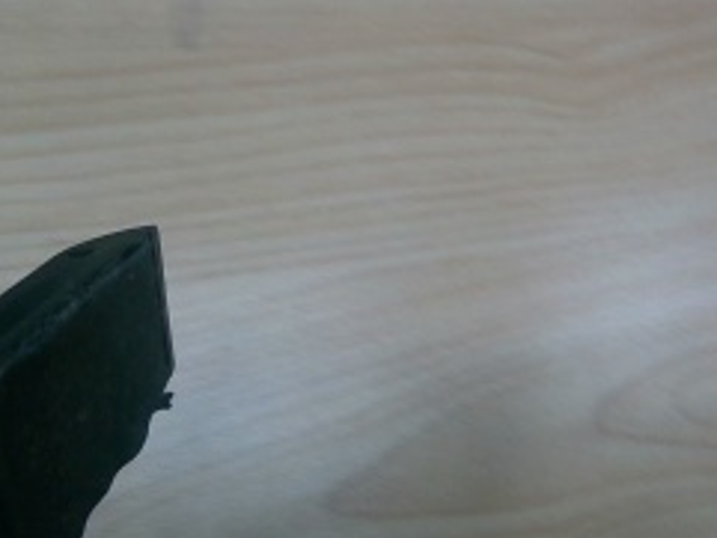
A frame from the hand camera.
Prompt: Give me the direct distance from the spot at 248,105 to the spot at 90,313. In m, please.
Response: Approximately 0.121 m.

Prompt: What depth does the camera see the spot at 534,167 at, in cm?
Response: Approximately 17.4 cm.

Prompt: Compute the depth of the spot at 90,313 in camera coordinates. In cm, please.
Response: Approximately 7.4 cm.

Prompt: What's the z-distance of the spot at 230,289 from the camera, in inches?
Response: Approximately 5.8 in.

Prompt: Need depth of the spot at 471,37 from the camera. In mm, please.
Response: Approximately 209 mm.

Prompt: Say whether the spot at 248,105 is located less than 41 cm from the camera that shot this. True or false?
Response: True.

